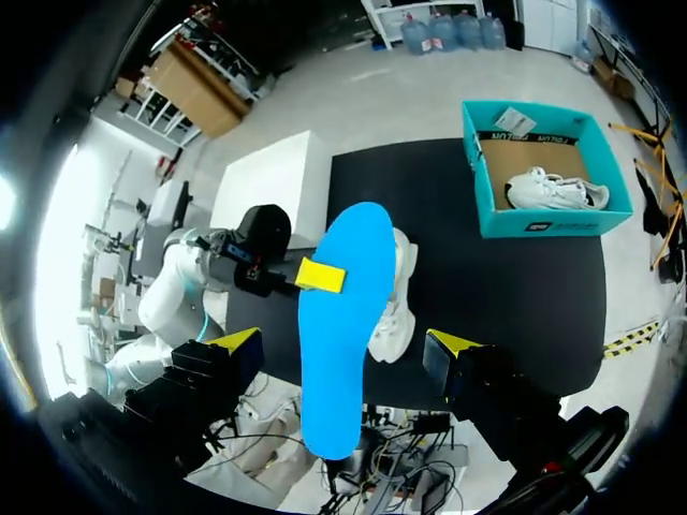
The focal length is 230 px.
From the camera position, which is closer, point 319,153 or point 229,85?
point 319,153

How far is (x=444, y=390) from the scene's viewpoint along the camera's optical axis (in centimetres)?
7.7

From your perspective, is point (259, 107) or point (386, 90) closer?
point (386, 90)

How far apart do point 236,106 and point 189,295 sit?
3.421 metres

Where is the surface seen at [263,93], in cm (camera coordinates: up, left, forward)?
(232.2, 119.0, 256.5)

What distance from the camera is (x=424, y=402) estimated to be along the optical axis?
423mm

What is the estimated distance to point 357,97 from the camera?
1.797 meters

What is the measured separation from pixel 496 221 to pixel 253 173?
0.651 metres

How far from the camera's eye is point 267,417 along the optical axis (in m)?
1.418

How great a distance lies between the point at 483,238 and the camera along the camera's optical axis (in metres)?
0.454

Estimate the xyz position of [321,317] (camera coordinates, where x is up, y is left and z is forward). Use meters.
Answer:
(-0.059, 0.022, 0.203)

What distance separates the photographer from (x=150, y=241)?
53.54 inches

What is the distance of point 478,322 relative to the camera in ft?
1.380

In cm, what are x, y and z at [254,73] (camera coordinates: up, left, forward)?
(268.9, 135.1, 241.1)

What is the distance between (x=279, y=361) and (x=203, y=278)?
0.436 m

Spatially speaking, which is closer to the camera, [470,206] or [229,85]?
[470,206]

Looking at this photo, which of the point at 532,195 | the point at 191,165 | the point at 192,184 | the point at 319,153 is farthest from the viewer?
the point at 191,165

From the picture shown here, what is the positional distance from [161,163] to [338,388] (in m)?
5.406

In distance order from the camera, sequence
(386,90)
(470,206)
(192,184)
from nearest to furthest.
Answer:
(470,206)
(386,90)
(192,184)

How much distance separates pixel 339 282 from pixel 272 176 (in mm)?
490

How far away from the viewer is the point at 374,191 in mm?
600

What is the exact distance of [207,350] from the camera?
0.071m

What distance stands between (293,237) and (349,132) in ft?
5.050
